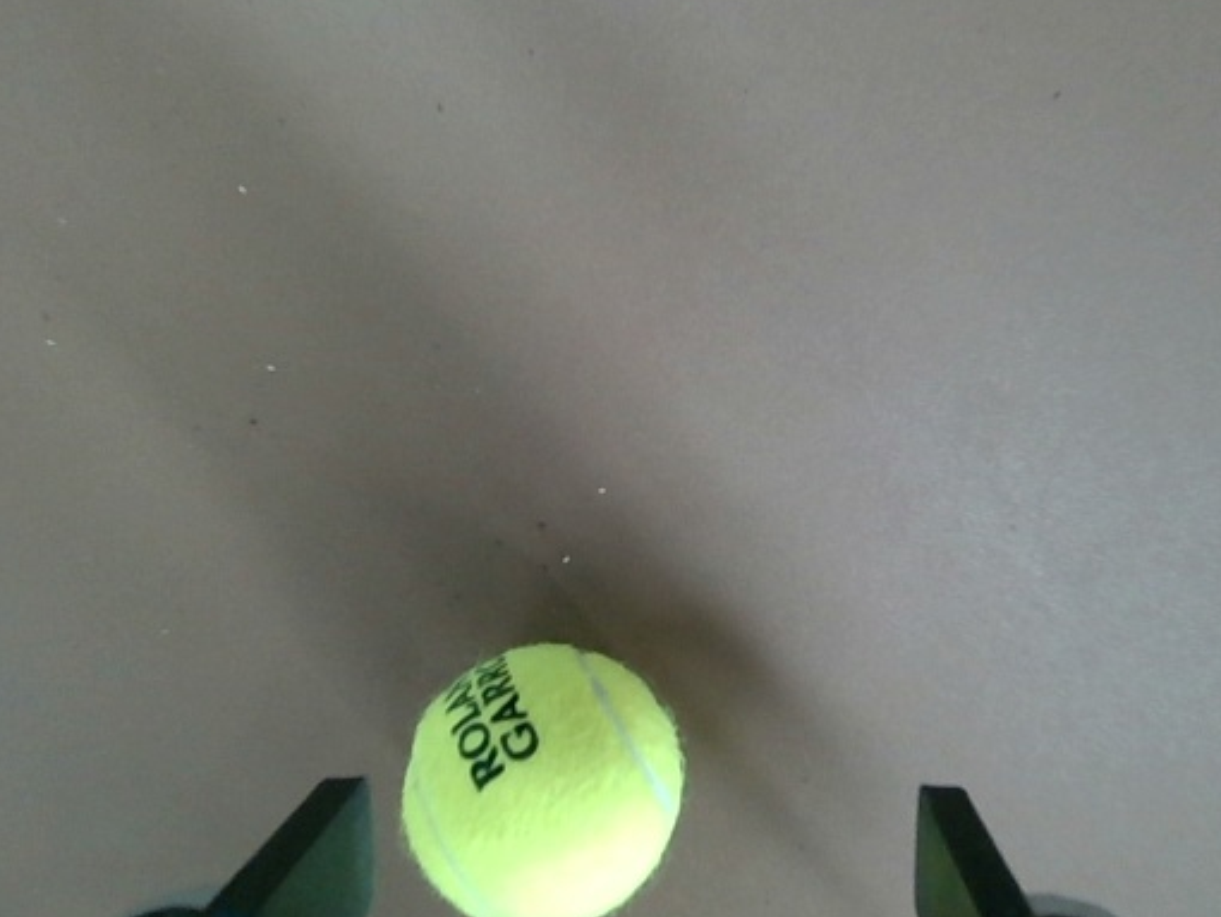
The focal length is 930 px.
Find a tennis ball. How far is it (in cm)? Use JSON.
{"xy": [542, 788], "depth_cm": 19.9}
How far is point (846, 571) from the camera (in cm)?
25.7
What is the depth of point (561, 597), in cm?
26.3
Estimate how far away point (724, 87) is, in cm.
26.2
